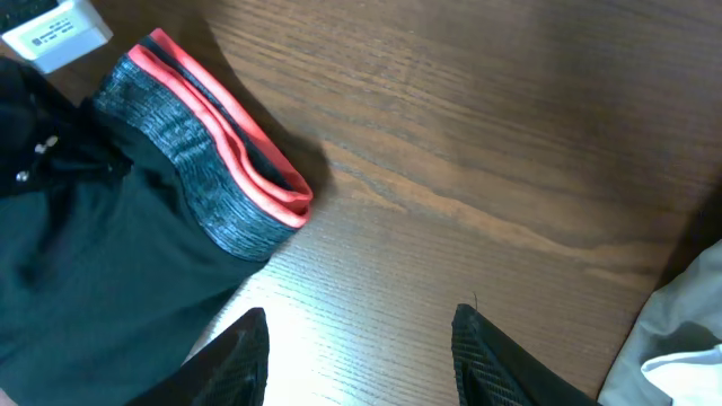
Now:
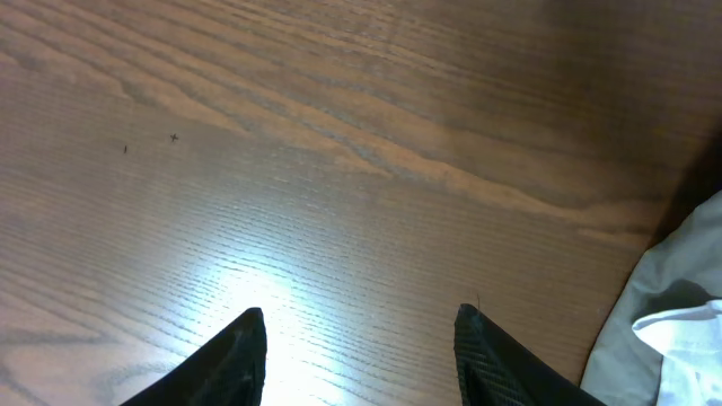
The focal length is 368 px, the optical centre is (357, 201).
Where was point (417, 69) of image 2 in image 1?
[433, 110]
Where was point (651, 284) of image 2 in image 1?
[659, 326]
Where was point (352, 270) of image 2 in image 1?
[364, 302]
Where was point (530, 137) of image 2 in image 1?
[540, 177]
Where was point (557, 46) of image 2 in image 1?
[566, 93]
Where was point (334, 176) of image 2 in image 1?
[350, 209]
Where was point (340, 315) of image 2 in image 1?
[351, 346]
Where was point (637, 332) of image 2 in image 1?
[647, 373]
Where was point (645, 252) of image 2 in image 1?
[653, 293]
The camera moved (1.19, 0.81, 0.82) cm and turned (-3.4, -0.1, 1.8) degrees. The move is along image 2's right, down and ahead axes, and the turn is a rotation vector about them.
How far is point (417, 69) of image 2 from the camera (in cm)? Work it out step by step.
In image 1: (433, 110)
Lens distortion: small
Corrected for the turn = (433, 110) rotated by (3.4, 0.1, -1.8) degrees = (432, 84)
Disparity in x = 432 - 417 = 15 px
Pixels from centre = 432 - 357 = 75 px
Depth = (focal length × move right - pixels from centre × move ahead) / disparity = (368 × 1.19 - 75 × 0.82) / 15 = (437.92 - 61.5) / 15 = 376.42 / 15 = 25.1 cm
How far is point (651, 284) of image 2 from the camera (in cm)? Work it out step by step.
In image 1: (659, 326)
Lens distortion: small
Corrected for the turn = (659, 326) rotated by (3.4, 0.1, -1.8) degrees = (658, 293)
Disparity in y = 293 - 284 = 9 px, too small to triangulate
Estimated depth ≈ 25.3 cm
